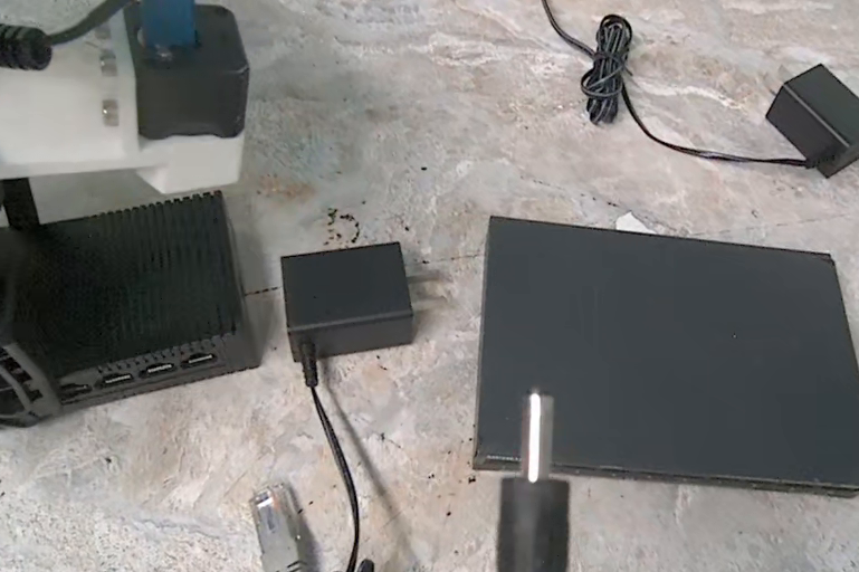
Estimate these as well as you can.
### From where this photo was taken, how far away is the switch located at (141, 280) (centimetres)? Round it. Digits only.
29

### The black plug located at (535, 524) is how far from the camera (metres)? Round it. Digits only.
0.09

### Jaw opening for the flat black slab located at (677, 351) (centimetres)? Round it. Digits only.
10

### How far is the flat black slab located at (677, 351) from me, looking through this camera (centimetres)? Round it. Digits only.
31

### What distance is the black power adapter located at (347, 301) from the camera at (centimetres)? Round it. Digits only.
30

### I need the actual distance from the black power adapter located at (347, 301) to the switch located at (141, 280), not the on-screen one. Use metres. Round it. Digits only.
0.08

